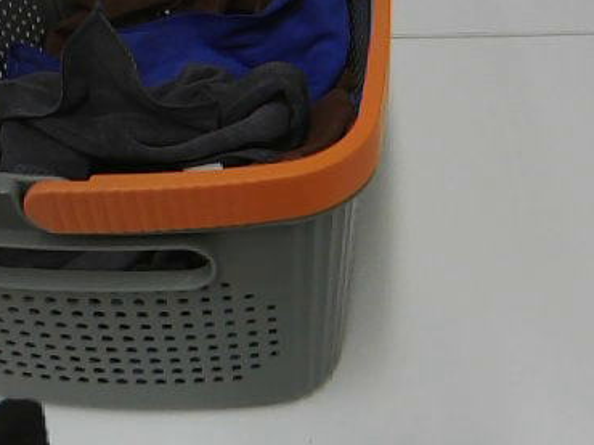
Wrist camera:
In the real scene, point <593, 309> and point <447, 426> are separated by 13cm, point to point.
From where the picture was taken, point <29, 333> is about 41cm away.
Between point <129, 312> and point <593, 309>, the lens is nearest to point <129, 312>.
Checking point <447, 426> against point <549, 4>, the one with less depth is point <447, 426>.
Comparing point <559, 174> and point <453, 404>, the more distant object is point <559, 174>.
